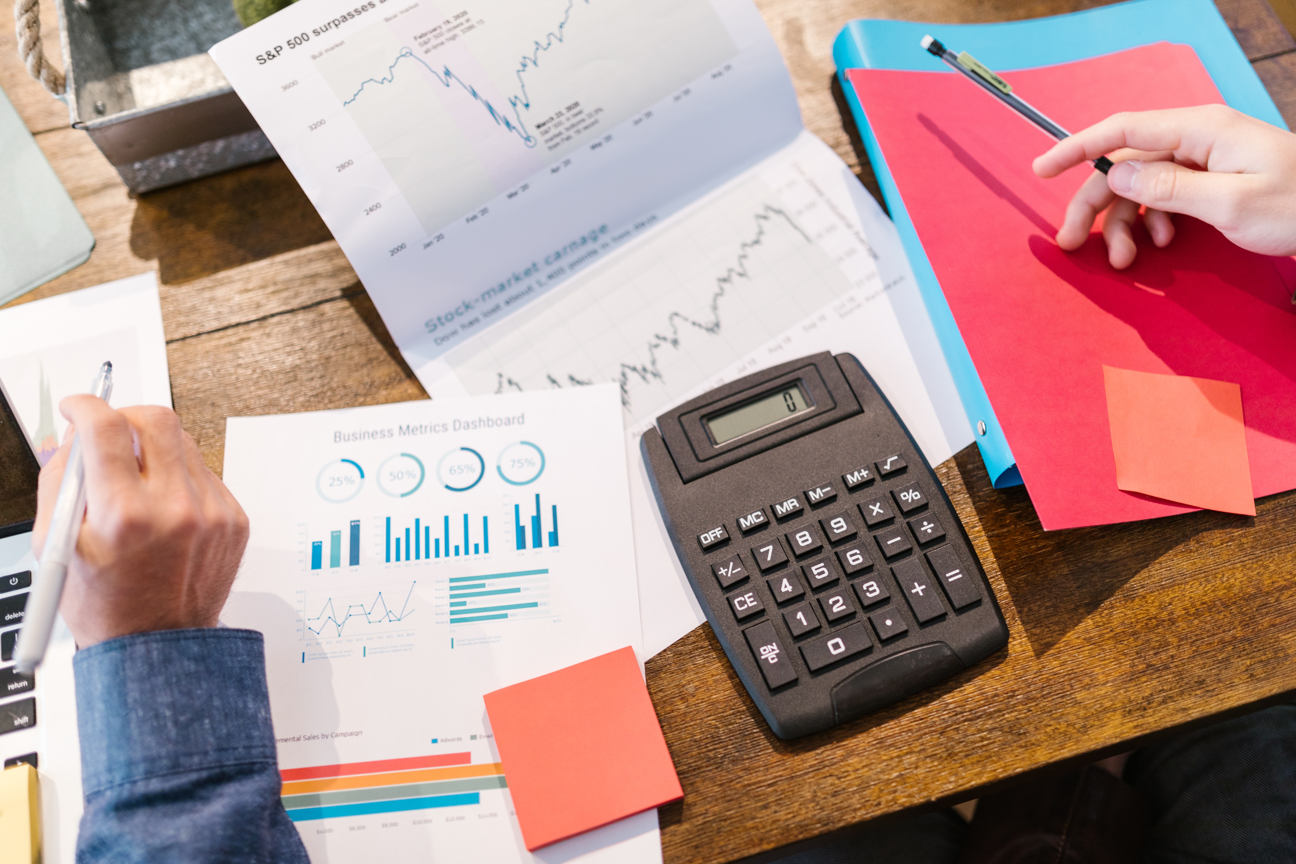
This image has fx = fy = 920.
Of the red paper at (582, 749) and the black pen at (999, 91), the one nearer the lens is the red paper.
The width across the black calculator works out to 0.131 metres.
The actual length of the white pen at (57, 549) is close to 0.127 metres.
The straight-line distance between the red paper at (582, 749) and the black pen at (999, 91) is 0.415 metres.
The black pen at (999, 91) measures 0.010 metres across.
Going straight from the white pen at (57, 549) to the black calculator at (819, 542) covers 0.330 metres.
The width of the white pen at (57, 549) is 0.010 metres.
